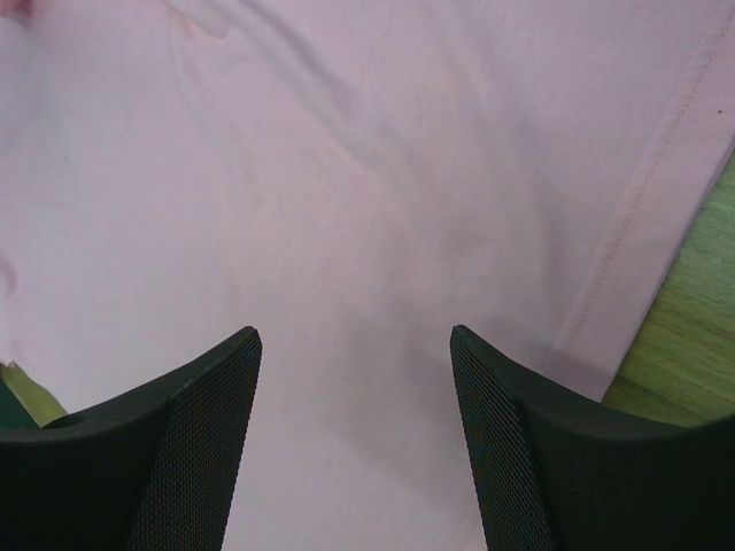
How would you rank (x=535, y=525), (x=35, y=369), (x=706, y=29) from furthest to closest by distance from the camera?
1. (x=35, y=369)
2. (x=706, y=29)
3. (x=535, y=525)

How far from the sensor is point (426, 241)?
0.652 feet

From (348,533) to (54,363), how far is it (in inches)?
11.49

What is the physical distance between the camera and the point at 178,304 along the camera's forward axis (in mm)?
285

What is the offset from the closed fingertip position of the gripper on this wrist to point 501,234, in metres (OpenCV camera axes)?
(0.058, -0.037, 0.033)

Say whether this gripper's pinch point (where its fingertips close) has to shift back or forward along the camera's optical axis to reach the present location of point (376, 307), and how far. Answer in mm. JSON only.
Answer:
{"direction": "forward", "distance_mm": 65}

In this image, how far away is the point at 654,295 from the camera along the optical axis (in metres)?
0.16

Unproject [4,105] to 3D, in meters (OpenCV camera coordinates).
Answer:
(-0.312, -0.148, 0.383)

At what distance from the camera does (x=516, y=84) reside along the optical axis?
6.94 inches

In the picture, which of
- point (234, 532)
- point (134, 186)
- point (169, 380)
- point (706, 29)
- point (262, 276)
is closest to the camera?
point (169, 380)

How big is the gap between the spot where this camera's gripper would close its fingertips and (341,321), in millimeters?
76

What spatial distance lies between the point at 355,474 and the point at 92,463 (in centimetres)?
18.1

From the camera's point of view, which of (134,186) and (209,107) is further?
(134,186)

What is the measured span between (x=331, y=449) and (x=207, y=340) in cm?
10.2

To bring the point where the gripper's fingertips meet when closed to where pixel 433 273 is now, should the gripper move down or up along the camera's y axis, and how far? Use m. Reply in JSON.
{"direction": "up", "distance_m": 0.021}

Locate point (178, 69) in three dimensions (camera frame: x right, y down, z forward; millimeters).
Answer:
(-115, -126, 271)

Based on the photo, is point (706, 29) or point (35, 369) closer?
point (706, 29)

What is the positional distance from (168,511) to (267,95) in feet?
0.69

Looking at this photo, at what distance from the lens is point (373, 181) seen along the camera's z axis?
210 mm

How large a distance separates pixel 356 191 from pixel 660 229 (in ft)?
0.41

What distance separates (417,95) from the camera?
197 mm

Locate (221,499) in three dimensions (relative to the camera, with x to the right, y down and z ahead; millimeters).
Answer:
(-37, 55, 113)

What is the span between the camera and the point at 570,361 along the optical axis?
172 millimetres

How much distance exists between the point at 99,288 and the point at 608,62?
0.34 m

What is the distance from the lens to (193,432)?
9.7 cm

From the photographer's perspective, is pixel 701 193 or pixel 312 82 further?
pixel 312 82

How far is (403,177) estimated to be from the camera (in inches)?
7.97
